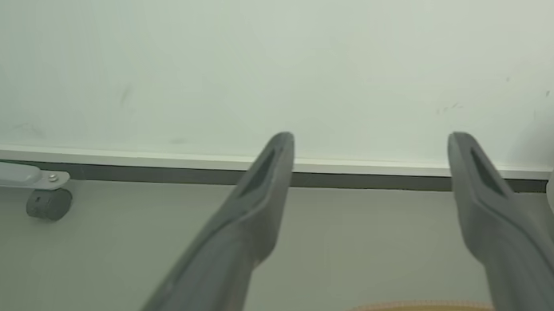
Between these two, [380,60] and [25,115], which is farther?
[25,115]

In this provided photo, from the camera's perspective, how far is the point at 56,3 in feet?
2.084

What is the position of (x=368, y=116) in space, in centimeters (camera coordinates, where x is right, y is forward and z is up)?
(16.9, 69.8, 7.3)

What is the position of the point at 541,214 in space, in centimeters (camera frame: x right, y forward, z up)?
(51.5, 66.9, -12.0)

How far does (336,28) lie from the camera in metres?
0.608

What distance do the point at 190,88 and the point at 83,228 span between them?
30.1 centimetres

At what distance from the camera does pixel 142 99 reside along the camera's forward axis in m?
0.719

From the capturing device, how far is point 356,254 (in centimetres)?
68.3

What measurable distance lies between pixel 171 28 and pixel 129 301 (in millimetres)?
415

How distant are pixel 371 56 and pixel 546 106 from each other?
363 millimetres

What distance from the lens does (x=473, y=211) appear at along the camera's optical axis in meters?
0.090

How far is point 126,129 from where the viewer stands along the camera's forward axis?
0.760 m

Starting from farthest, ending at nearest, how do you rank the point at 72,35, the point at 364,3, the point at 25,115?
1. the point at 25,115
2. the point at 72,35
3. the point at 364,3

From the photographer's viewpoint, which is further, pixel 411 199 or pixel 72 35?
pixel 411 199

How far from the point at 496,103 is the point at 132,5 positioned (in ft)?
2.086

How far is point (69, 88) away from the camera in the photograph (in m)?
0.719

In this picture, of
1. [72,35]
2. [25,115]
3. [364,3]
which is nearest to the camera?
[364,3]

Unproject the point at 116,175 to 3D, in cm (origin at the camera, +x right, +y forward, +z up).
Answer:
(-29.5, 81.8, -3.5)

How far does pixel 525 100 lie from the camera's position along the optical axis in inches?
25.21

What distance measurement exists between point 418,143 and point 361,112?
13.7cm

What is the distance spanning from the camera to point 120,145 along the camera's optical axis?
782mm

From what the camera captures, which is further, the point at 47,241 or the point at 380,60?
the point at 47,241

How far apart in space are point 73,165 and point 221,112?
300 millimetres
